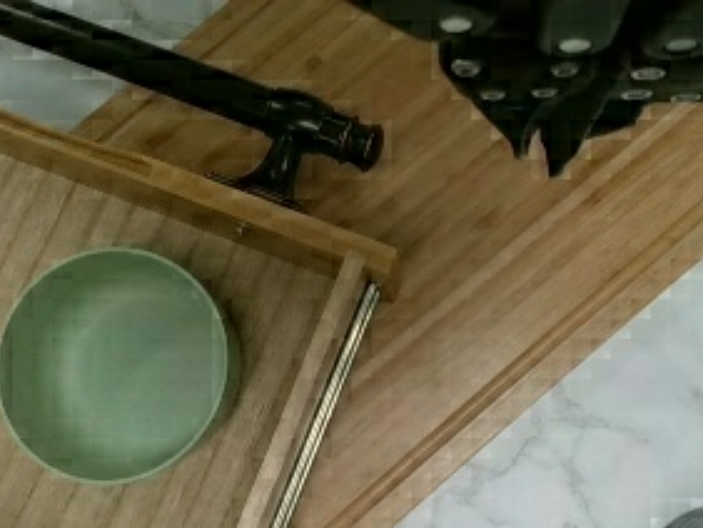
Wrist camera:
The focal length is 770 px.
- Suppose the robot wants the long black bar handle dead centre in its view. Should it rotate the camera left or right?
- left
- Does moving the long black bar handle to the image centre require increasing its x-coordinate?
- yes
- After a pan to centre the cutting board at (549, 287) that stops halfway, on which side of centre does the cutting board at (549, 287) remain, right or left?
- right
